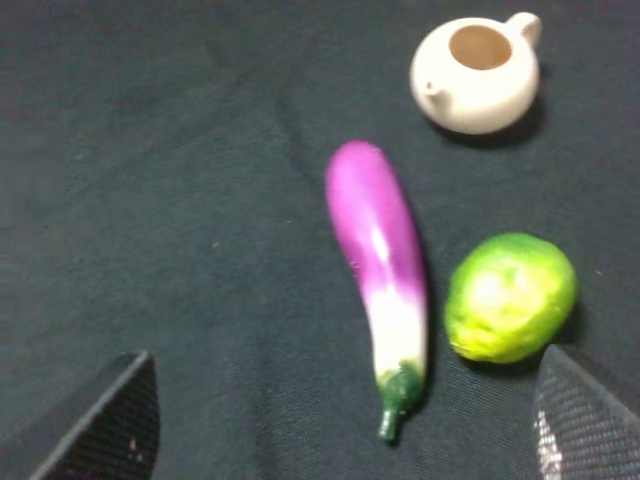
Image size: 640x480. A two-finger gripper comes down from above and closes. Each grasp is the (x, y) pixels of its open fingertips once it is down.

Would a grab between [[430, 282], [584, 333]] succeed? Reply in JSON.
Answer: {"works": true}

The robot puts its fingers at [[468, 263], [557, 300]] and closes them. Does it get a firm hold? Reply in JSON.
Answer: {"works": false, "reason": "too_narrow"}

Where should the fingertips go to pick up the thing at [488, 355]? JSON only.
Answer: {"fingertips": [[437, 266], [577, 341]]}

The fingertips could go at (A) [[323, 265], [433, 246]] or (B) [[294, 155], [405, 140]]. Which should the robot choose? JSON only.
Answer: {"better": "A", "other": "slips"}

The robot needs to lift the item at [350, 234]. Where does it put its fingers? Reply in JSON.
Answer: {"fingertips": [[335, 284], [436, 267]]}

